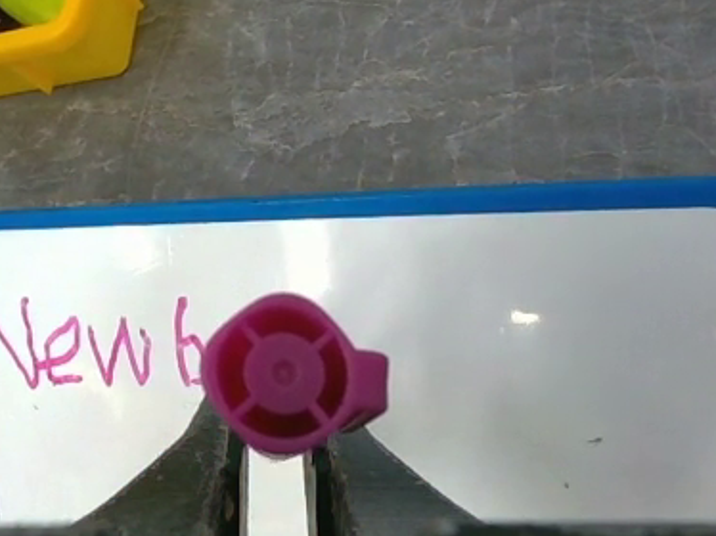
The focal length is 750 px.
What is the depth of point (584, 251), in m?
0.162
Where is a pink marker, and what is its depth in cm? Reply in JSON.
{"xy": [286, 379], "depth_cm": 8.4}
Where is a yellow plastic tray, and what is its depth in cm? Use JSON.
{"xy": [87, 41], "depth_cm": 40.1}
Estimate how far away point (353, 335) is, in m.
0.195
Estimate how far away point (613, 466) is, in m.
0.177
